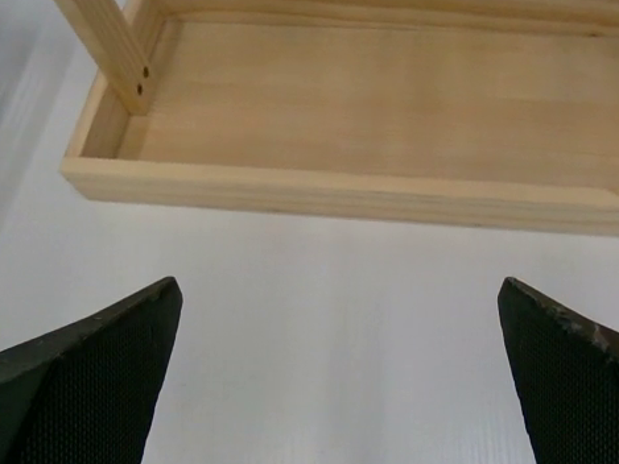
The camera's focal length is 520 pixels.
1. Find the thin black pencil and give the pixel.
No thin black pencil in view, so I can't say.
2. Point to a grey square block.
I can't find the grey square block in this picture.
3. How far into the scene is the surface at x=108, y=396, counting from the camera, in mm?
about 109 mm
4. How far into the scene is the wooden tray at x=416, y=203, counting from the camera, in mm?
about 406 mm
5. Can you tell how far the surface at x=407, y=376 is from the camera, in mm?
about 385 mm
